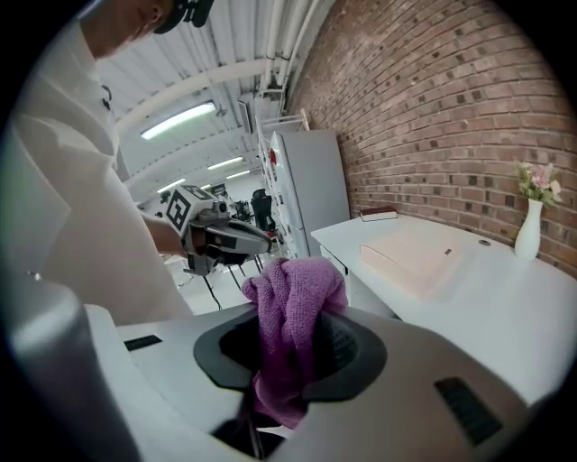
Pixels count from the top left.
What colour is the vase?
The vase is white.
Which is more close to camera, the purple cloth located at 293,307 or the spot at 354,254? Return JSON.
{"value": "purple cloth located at 293,307"}
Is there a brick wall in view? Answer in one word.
Yes
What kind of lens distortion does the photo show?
Wide-angle fisheye distortion
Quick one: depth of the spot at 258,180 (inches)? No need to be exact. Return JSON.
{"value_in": 176}
